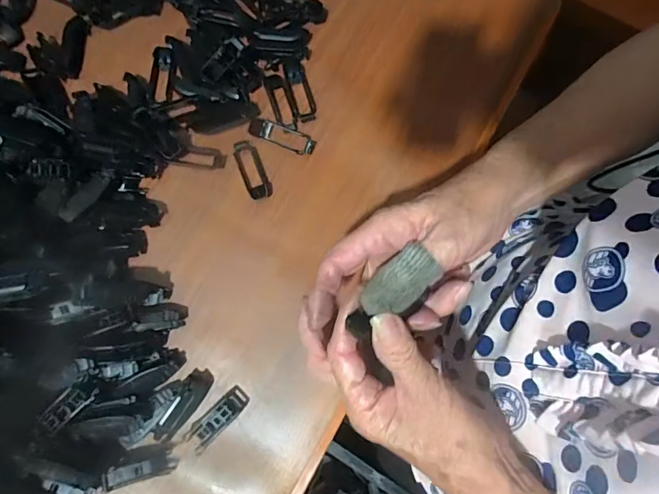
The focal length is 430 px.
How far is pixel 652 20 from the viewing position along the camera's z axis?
17.34 inches

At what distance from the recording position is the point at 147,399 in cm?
31.7

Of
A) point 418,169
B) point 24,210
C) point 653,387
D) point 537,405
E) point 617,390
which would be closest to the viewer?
point 653,387

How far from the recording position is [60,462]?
0.956ft

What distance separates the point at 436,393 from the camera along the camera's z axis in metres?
0.231

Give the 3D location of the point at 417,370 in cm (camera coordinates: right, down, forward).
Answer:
(4.8, 6.7, 23.2)

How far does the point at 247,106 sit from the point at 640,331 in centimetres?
32.8

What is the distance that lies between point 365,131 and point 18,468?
1.188 feet

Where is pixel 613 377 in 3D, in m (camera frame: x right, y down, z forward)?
(0.158, 0.073, 0.238)

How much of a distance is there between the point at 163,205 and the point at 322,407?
8.39 inches

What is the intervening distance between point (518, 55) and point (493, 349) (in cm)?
29.9

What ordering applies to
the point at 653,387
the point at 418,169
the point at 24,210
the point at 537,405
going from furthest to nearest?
1. the point at 418,169
2. the point at 24,210
3. the point at 537,405
4. the point at 653,387

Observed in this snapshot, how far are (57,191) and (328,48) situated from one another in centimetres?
26.6

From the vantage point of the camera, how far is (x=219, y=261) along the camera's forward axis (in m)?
0.354

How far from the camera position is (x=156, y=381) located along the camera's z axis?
0.323m

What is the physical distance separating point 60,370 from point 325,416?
0.193 meters

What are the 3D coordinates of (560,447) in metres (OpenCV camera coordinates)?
(0.143, 0.124, 0.264)

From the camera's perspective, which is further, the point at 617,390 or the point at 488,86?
the point at 488,86

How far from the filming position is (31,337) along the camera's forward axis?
295mm

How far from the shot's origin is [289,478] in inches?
12.70

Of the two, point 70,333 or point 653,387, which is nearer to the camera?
point 653,387

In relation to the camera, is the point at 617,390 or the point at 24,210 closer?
the point at 617,390

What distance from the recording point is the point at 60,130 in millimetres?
353
